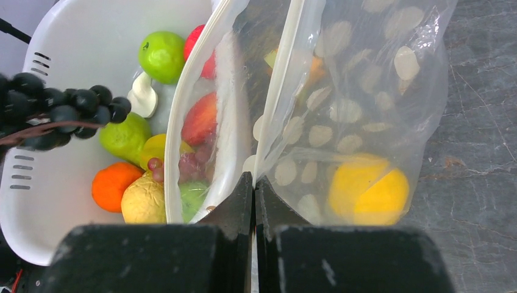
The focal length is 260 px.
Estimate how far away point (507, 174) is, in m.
0.28
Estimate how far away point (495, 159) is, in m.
0.28
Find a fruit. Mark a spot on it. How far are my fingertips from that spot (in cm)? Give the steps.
Where the fingertips would meet: pixel (254, 177), depth: about 15.0 cm
Fruit: pixel (160, 54), depth: about 37.8 cm
Forward = object depth - fingertip depth = 37.8 - 15.0 = 22.8 cm
Right of the fingertips: about -13.7 cm
Down from the fingertips: about -15.0 cm
Straight-line distance = sqrt(forward^2 + right^2 + down^2) = sqrt(22.8^2 + (-13.7)^2 + (-15.0)^2) = 30.5 cm
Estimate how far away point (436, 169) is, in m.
0.30
